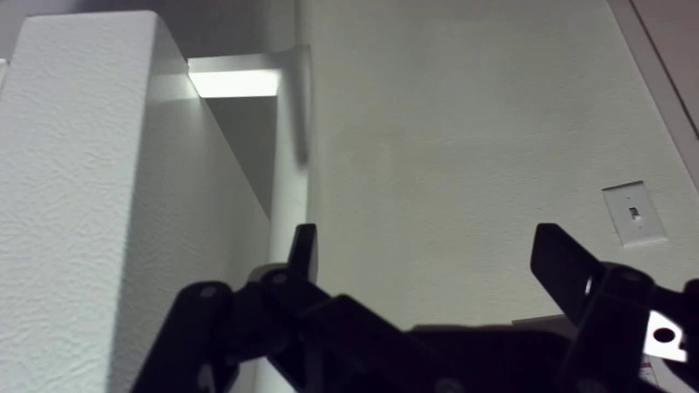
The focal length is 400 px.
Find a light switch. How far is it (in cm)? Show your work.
Position in the image: (637, 221)
Opposite edges: (623, 184), (645, 243)
Span in pixels = √((645 − 623)² + (243 − 184)²) = 63 px
Physical span ≈ 11.9 cm
Distance from the camera = focal length × physical span / span in pixels = 400 × 11.9 / 63 = 75.6 cm
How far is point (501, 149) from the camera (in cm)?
90.3
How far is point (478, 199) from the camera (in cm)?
87.3
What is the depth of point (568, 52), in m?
0.94
